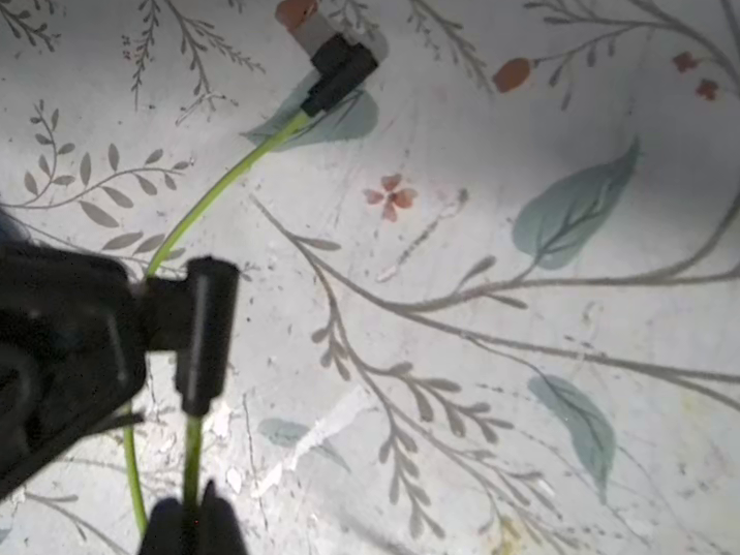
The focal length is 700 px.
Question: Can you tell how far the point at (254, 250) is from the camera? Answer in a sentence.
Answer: I'd say 18.0 cm.

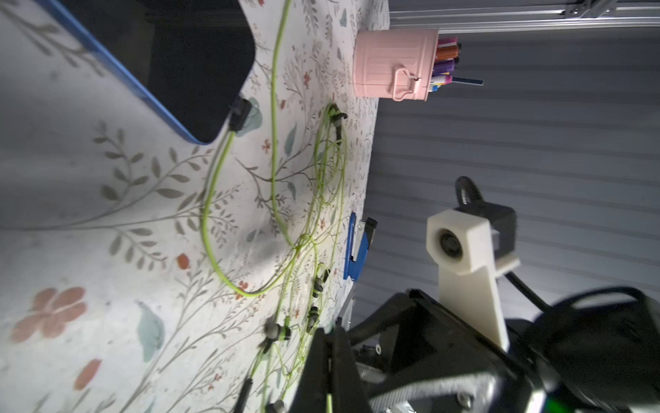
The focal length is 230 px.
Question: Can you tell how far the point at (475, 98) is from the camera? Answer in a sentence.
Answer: I'd say 63.8 cm.

